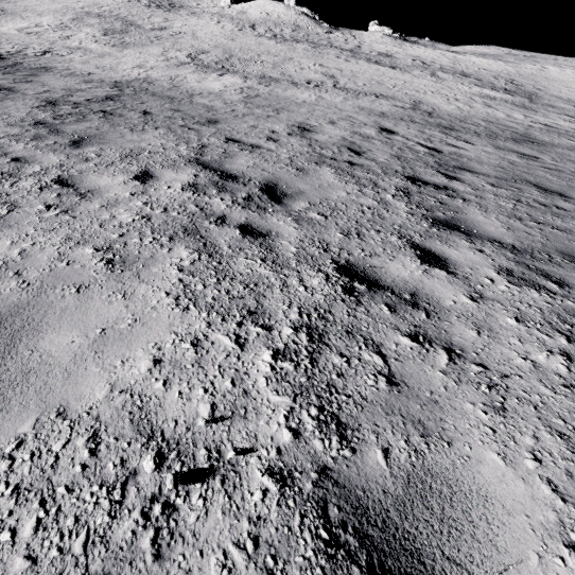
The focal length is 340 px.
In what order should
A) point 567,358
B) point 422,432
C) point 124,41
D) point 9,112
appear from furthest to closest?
point 124,41, point 9,112, point 567,358, point 422,432

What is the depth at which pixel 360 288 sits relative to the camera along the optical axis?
3.06 meters

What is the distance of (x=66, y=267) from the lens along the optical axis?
9.39ft

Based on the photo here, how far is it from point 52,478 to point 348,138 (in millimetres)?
9761

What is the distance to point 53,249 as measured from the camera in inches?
121

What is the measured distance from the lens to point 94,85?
12849 millimetres

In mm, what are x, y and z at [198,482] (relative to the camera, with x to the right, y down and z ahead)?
(-412, 897, 1602)

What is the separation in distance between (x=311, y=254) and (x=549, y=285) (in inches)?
94.0

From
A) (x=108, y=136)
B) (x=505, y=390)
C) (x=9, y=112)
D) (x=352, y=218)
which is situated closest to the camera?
(x=505, y=390)

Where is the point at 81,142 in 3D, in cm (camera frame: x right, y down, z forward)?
(-388, -273, 617)

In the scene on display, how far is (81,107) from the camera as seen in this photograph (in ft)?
29.5

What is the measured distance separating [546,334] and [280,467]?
242 centimetres

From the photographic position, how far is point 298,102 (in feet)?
47.7

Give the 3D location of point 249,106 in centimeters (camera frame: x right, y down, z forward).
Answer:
(-143, -686, 1253)

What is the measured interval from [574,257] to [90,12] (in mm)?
56395

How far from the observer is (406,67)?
2737 centimetres

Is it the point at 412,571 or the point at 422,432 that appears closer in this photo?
the point at 412,571

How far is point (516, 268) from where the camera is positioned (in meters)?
3.70

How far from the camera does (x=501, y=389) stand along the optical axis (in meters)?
2.24

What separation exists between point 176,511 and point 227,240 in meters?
2.53

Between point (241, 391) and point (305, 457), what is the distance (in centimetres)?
51

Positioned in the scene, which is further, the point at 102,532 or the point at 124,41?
the point at 124,41

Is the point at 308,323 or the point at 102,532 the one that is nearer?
the point at 102,532
